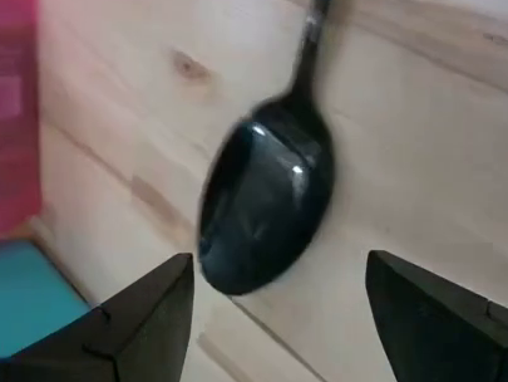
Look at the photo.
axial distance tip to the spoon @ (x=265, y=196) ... 1.2 inches.
